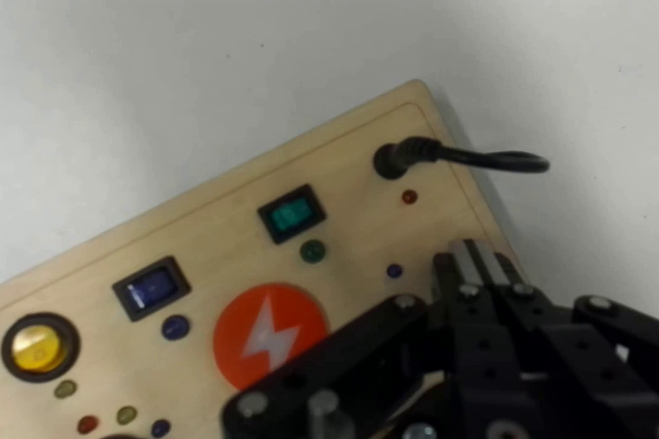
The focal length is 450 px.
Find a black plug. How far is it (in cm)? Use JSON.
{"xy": [393, 160], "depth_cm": 16.1}
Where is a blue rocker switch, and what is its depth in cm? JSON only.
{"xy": [151, 289], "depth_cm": 15.2}
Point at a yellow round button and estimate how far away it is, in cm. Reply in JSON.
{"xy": [39, 347], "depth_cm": 14.5}
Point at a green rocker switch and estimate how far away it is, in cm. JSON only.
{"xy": [291, 214], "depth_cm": 16.1}
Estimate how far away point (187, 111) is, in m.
0.185
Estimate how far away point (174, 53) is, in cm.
18.5
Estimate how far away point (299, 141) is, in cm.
16.4
